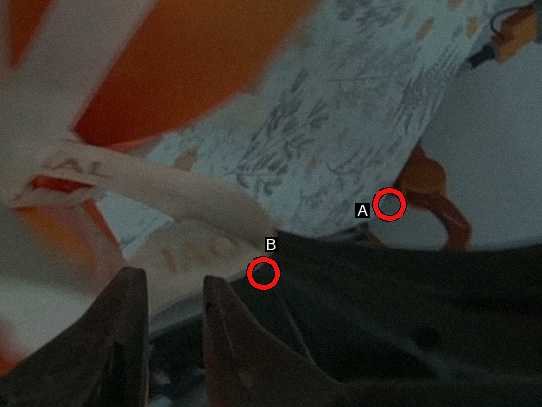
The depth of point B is 19.2cm.
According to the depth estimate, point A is 80.0cm from the camera.
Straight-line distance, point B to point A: 62.5cm.
